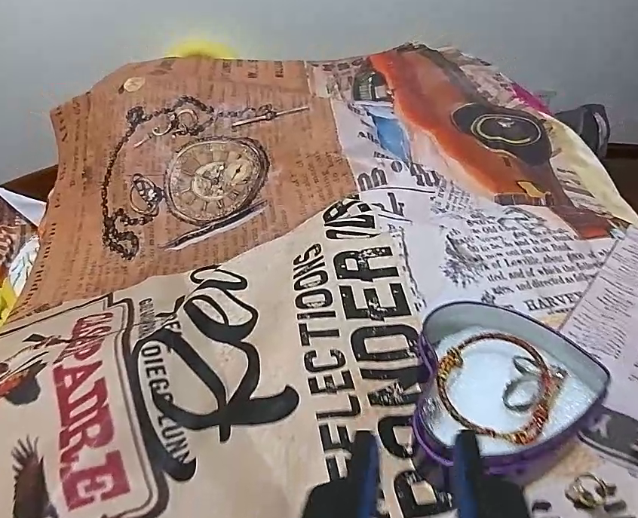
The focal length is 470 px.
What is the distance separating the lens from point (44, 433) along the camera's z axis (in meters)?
0.22

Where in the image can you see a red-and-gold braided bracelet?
(497,336)

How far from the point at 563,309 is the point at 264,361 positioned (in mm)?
191

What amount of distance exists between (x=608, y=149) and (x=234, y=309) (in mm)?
1993

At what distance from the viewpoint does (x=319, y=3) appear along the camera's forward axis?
1.25 m

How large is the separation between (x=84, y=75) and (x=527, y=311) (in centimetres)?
142.8

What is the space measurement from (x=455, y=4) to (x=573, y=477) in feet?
4.88

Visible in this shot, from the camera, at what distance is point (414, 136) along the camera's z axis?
0.62 metres

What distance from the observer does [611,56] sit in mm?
1442

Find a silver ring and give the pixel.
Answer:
(519, 398)

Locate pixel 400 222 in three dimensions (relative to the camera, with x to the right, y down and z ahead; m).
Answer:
(0.063, -0.029, 0.360)

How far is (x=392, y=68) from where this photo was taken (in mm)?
753

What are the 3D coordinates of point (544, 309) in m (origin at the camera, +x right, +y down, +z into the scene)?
(0.144, 0.030, 0.272)

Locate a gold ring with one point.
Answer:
[587,491]

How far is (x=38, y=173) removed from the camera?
78.0 cm

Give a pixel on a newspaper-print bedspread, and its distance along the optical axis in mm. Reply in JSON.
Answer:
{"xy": [267, 310], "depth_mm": 299}

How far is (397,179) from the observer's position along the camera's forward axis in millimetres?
473

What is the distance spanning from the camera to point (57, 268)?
0.49 metres

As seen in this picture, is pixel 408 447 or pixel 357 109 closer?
pixel 408 447

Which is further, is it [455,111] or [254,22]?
[254,22]

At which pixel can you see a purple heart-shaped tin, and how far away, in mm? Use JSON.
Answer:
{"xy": [599, 381], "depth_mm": 186}

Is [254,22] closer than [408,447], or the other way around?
[408,447]
